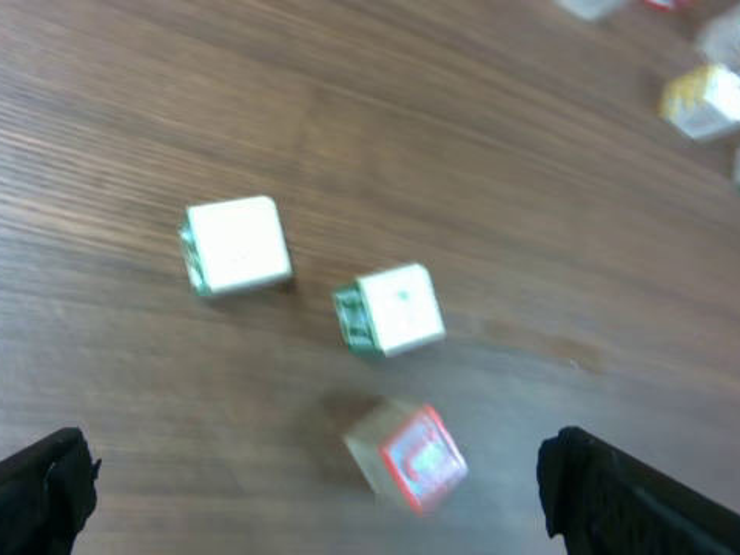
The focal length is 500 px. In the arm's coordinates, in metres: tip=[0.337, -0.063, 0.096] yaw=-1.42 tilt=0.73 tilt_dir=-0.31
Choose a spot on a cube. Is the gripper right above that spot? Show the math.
Cube: at (236, 255)
Where the gripper would land: (220, 413)
Error right in the picture ≈ -0.002 m
Error up in the picture ≈ 0.056 m
Picture right, in the arm's axes = (cos(yaw), sin(yaw)) = (cos(-1.42), sin(-1.42)) = (0.150, -0.989)
Picture up, in the arm's axes = (-sin(yaw), cos(yaw)) = (0.989, 0.150)
Move = error right * picture right + error up * picture up = -0.002 * (0.150, -0.989) + 0.056 * (0.989, 0.150) = (0.055, 0.010) m
New position = tip + move = (0.337, -0.063) + (0.055, 0.010) = (0.392, -0.053) m
Length of the move = sqrt(0.055^2 + 0.010^2) = 0.056 m
Lined up (within 0.02 m)? 0.056 >= 0.02, so no
